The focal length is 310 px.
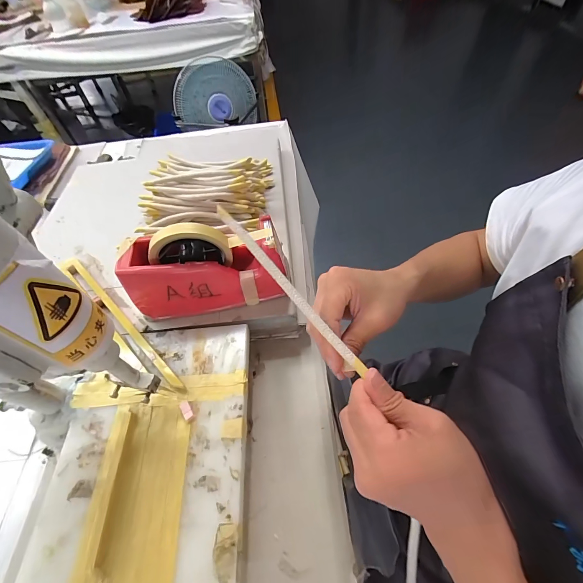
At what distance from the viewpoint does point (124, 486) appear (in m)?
0.302

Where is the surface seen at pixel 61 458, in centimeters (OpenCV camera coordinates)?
(-24.5, 17.8, 32.9)

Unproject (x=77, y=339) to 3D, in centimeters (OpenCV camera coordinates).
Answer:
(-15.2, 3.4, 22.0)

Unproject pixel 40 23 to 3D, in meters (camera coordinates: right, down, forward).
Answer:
(-1.241, -1.324, 1.521)

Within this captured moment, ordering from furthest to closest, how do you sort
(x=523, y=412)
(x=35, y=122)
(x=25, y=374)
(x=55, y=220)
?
(x=35, y=122)
(x=55, y=220)
(x=523, y=412)
(x=25, y=374)

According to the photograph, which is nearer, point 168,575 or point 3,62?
point 168,575

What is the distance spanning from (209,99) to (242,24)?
39.9cm

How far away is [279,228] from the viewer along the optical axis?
1.643ft

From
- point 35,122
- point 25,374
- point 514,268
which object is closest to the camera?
point 25,374

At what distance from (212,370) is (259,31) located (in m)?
1.751

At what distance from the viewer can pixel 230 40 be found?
1.489 m

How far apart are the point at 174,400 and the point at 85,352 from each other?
14.9 cm

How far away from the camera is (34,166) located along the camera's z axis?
69.2 centimetres

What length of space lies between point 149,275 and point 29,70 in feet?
5.779

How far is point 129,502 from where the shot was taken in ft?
0.970

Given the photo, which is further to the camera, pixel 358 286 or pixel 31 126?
pixel 31 126

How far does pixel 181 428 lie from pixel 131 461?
0.178 feet

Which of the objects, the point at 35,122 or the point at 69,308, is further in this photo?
the point at 35,122

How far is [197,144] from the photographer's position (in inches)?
29.06

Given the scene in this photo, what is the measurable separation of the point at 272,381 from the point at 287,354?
44mm

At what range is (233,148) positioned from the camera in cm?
73.3

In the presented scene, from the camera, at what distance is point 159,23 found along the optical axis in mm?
1439

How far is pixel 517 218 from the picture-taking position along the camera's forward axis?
0.336 m
